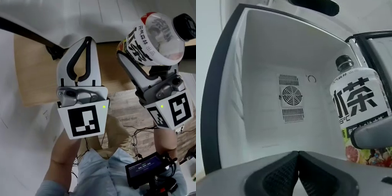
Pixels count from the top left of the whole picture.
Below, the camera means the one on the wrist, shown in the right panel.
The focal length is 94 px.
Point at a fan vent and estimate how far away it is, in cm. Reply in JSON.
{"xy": [290, 97], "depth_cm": 36.3}
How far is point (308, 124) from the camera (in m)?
0.369
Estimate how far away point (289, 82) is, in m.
0.380
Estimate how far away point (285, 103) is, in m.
0.348
